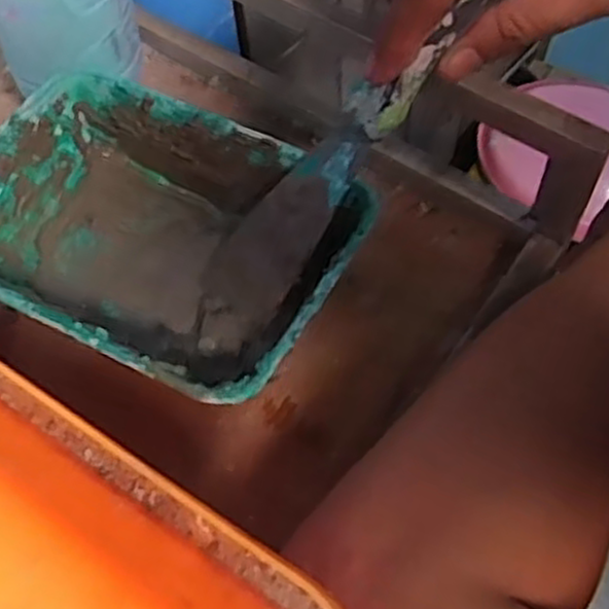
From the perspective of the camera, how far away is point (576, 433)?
24.9 cm

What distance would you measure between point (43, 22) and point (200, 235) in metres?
0.12

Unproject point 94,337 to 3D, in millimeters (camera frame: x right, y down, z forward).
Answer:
(-77, 12, 285)

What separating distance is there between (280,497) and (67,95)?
208 mm

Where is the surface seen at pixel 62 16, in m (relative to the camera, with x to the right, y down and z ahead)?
(-0.106, -0.126, 0.332)

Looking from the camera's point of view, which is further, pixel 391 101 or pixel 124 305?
pixel 124 305

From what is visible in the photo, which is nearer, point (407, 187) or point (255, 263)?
point (255, 263)

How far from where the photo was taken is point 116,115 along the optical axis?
0.36m

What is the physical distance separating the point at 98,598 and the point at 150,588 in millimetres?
11

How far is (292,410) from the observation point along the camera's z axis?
0.32 meters

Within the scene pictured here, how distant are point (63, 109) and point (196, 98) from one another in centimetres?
7.7

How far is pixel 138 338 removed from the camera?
0.33 m

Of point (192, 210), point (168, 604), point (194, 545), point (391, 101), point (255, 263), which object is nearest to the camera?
point (168, 604)

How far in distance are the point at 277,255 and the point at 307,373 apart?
5.2 centimetres

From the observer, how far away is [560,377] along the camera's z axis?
0.26 meters

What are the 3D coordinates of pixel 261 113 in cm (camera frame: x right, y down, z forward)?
(-2.2, -9.9, 39.2)

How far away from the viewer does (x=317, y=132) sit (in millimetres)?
385

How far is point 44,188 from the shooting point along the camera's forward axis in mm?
364

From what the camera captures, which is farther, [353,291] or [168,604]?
[353,291]

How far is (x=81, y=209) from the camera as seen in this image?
368 millimetres

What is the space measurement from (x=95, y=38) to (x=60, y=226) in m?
0.09

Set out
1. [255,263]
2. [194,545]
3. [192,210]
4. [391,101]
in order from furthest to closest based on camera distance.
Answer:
1. [192,210]
2. [255,263]
3. [391,101]
4. [194,545]

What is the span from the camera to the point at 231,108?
40.3cm
